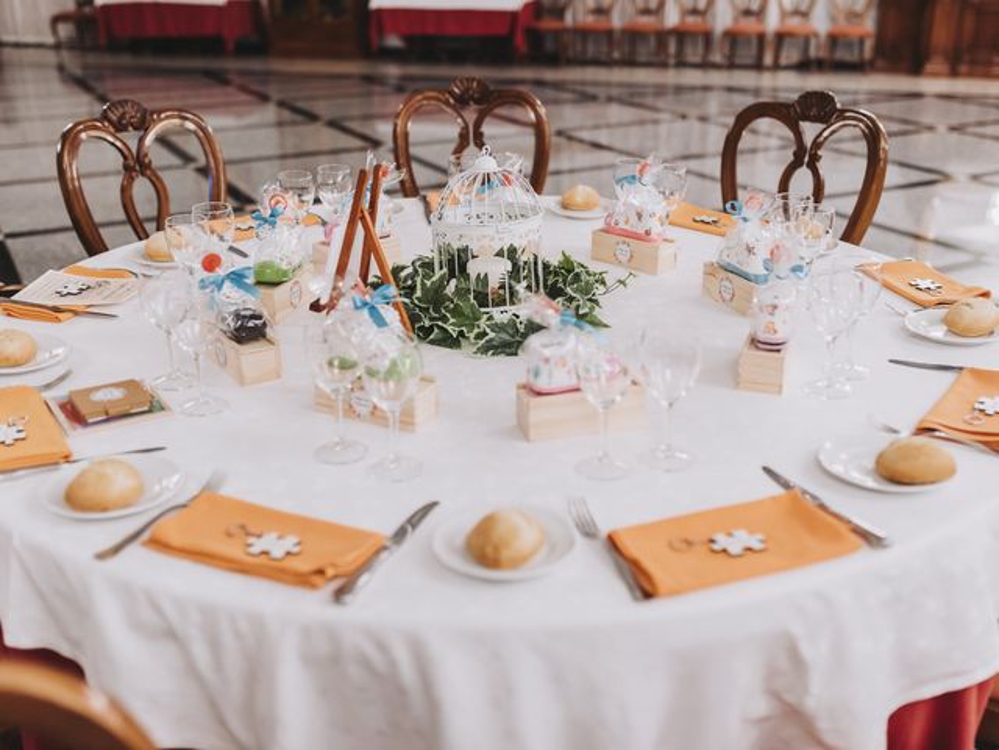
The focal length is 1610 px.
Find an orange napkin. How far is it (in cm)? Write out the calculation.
Position in the image: (715, 569)
Edge pixels: (625, 557), (846, 528)
Size in the image = √((846 - 625)² + (557 - 528)²) = 223 px
True size ≈ 23.5 cm
Depth = focal length × true size / size in the image = 1610 × 23.5 / 223 = 169.7 cm
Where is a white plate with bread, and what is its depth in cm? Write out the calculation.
Position in the image: (504, 542)
Edge pixels: (433, 547), (575, 539)
Size in the image = √((575 - 433)² + (547 - 539)²) = 142 px
True size ≈ 14.7 cm
Depth = focal length × true size / size in the image = 1610 × 14.7 / 142 = 166.7 cm
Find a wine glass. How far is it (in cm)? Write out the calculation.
Position in the image: (392, 394)
Edge pixels: (389, 328), (397, 480)
Size in the image = √((397 - 389)² + (480 - 328)²) = 152 px
True size ≈ 17.2 cm
Depth = focal length × true size / size in the image = 1610 × 17.2 / 152 = 182.2 cm
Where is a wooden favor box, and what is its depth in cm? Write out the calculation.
Position in the image: (575, 414)
Edge pixels: (517, 416), (645, 411)
Size in the image = √((645 - 517)² + (416 - 411)²) = 128 px
True size ≈ 15.3 cm
Depth = focal length × true size / size in the image = 1610 × 15.3 / 128 = 192.4 cm
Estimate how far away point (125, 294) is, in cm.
246.5
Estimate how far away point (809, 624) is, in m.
1.65
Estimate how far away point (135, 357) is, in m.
2.23
